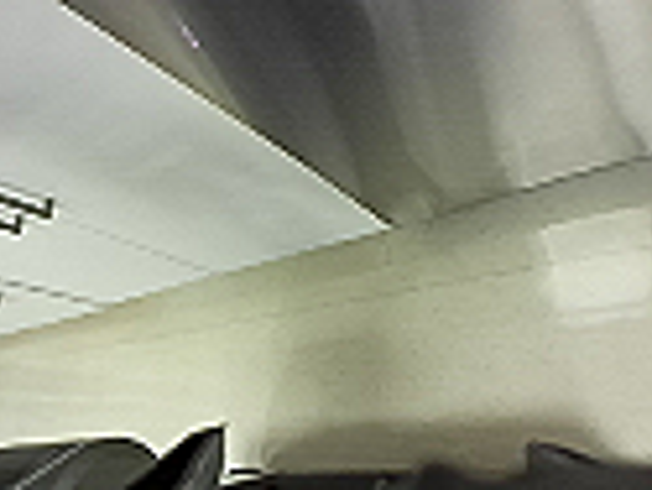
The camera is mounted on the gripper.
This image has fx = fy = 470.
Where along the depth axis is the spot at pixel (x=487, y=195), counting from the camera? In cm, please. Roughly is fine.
78
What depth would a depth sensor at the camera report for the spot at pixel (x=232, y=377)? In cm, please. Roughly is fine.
114
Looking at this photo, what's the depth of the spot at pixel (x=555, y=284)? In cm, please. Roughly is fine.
80
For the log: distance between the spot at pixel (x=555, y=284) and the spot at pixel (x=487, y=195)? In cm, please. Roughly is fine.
19
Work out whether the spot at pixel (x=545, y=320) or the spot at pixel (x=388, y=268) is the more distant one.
spot at pixel (x=388, y=268)
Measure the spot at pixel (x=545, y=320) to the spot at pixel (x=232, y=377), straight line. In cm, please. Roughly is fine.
71
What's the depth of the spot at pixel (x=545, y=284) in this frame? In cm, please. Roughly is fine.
81
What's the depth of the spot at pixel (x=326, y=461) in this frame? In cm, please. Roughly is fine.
93
